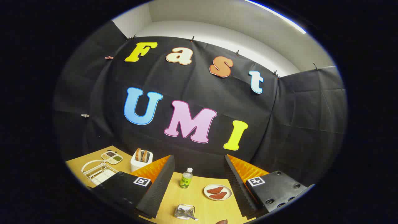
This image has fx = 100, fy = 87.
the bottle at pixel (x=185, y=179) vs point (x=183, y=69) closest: The bottle at pixel (x=185, y=179).
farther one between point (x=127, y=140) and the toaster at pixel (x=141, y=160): Point (x=127, y=140).
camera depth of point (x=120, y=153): 554 mm.
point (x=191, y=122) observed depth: 708 mm.
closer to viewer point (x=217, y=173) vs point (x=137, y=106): Point (x=137, y=106).
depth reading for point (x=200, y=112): 717 mm.
